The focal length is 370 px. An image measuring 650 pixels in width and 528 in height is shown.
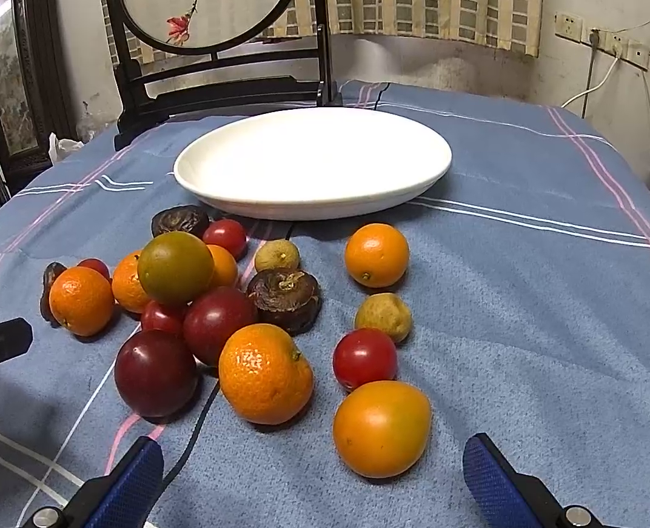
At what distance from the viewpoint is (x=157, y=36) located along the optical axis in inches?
18.85

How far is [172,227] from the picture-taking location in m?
0.27

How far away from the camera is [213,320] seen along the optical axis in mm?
167

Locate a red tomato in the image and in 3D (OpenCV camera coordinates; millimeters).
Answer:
(365, 359), at (17, 40, 155)

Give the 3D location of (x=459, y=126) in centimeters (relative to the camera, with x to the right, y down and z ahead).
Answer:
(18.7, -20.0, 48.1)

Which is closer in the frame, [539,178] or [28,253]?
[28,253]

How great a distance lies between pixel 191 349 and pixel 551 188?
1.196 ft

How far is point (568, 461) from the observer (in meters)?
0.12

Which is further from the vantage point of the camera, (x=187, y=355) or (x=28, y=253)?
(x=28, y=253)

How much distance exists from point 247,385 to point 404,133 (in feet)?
1.10

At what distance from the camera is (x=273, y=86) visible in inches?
20.53

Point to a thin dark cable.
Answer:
(197,430)

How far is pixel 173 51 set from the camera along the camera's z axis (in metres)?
0.49

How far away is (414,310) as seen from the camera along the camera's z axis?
0.21 metres

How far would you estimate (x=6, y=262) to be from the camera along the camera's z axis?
0.971ft

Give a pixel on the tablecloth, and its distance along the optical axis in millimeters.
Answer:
[556,345], 178 millimeters

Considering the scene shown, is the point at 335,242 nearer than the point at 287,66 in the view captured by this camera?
Yes

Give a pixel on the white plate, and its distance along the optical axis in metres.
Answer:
(313, 163), 0.369 metres

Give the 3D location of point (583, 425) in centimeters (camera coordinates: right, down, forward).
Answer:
(12.8, 7.2, 13.8)

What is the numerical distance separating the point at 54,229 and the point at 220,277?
27.0 centimetres

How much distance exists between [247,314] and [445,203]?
0.684 feet

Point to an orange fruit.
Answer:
(381, 428)
